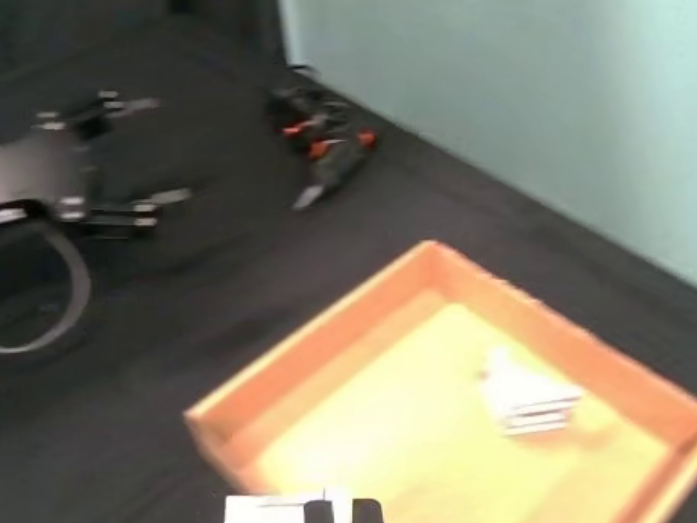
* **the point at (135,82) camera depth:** 662 mm
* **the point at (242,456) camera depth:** 340 mm
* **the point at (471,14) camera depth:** 825 mm
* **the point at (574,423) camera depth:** 360 mm
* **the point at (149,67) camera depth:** 687 mm
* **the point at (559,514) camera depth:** 318 mm
